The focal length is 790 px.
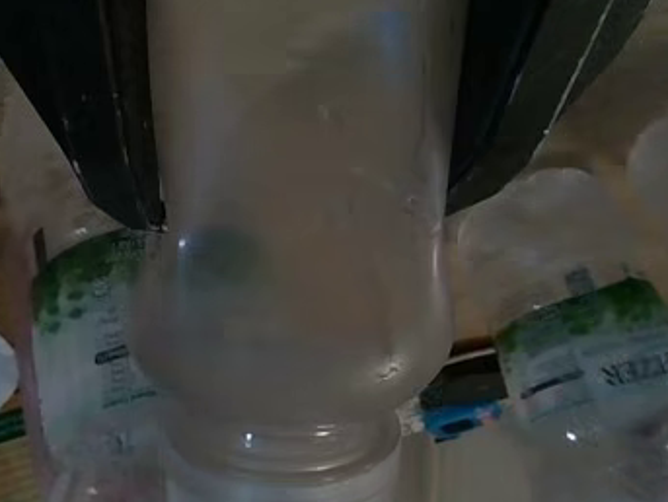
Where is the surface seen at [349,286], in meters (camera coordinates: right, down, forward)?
(0.001, 0.004, 0.083)

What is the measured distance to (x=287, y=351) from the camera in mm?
83

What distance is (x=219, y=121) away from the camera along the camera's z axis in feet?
0.258

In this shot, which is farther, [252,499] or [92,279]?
[92,279]

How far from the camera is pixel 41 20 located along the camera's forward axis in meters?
0.065

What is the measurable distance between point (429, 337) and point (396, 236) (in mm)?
12

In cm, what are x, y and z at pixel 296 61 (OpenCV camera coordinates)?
(-0.4, -1.8, 7.7)

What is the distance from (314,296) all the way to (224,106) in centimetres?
2.1

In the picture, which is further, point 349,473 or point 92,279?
point 92,279

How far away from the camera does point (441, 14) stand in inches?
2.97

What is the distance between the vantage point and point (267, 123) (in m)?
0.079

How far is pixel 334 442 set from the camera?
0.087m

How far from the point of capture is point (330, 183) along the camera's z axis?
0.080 metres

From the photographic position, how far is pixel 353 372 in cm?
8.4

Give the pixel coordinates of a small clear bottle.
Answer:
(281,409)

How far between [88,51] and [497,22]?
0.036 meters

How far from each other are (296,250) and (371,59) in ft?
0.066
